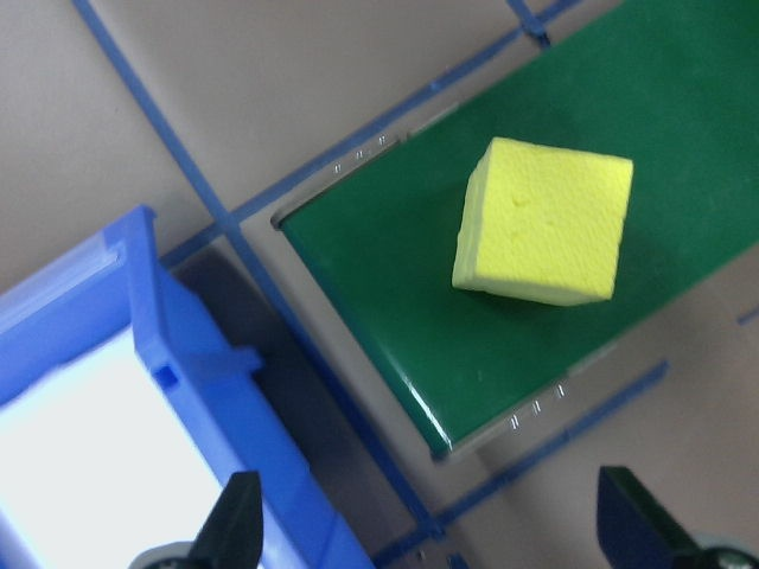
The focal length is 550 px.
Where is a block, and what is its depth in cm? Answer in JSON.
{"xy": [543, 206], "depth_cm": 23.5}
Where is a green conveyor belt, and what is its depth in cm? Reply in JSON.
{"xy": [655, 85], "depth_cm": 28.7}
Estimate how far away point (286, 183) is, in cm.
36.0
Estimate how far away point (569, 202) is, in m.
0.235
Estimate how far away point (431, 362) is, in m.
0.279
